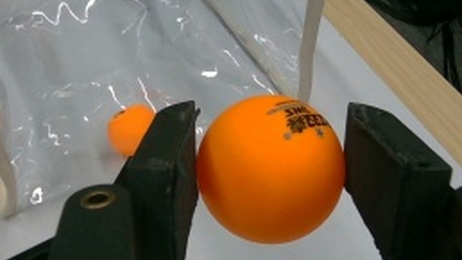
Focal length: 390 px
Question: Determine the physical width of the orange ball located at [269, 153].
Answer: 3.3 centimeters

